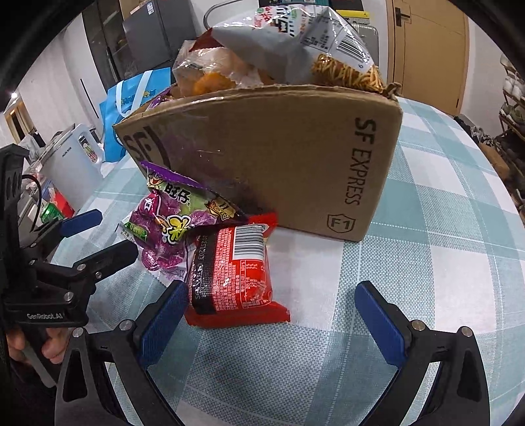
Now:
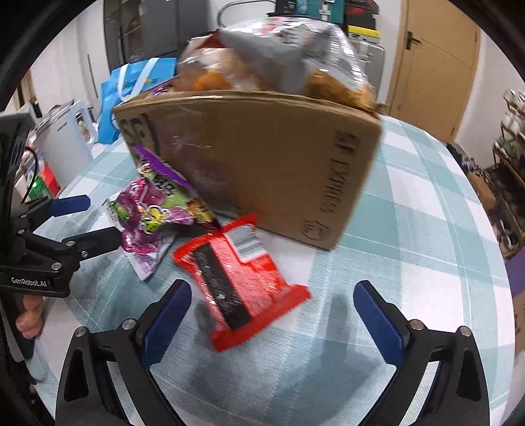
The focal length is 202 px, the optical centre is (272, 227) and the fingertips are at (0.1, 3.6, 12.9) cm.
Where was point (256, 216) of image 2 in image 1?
[278, 216]
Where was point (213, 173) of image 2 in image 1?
[228, 177]
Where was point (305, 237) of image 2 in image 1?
[332, 231]
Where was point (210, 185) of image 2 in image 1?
[227, 190]
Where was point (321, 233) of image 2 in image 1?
[348, 225]
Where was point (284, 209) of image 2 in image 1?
[305, 206]
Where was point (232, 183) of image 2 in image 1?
[249, 186]
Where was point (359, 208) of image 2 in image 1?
[382, 194]
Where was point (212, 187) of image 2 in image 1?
[229, 191]
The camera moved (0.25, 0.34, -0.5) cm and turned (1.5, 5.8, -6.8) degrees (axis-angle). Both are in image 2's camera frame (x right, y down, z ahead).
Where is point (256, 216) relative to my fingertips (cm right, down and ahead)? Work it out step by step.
Match in image 1: (278, 216)
Lens distortion: small
With the camera's turn undone = (278, 216) rotated by (-1.5, -5.8, 6.8) degrees = (259, 221)
Shift in y = 221 - 216 = 5 px, too small to triangulate
Depth ~ 15.2 cm
Right of the camera = (x - centre x) * depth / focal length = (256 - 272) * 15.2 / 202 = -1.2 cm
Down from the camera = (y - centre y) * depth / focal length = (216 - 227) * 15.2 / 202 = -0.8 cm
From the fingertips = (right, down, depth) - fingertips = (-1.2, -0.8, 15.2) - (0.1, 3.6, 12.9) = (-1.3, -4.4, 2.3) cm
If I closed now, would that point be between the fingertips? no
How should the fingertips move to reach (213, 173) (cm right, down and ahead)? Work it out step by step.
Match in image 1: (228, 177)
Lens distortion: small
With the camera's turn undone = (228, 177) rotated by (-1.5, -5.8, 6.8) degrees = (213, 175)
Shift in y = 175 - 173 = 2 px, too small to triangulate
Depth ~ 13.4 cm
Right of the camera ~ -4.1 cm
Down from the camera ~ -3.8 cm
From the fingertips = (right, down, depth) - fingertips = (-4.1, -3.8, 13.4) - (0.1, 3.6, 12.9) = (-4.2, -7.4, 0.5) cm
If I closed now, would that point be between the fingertips? no
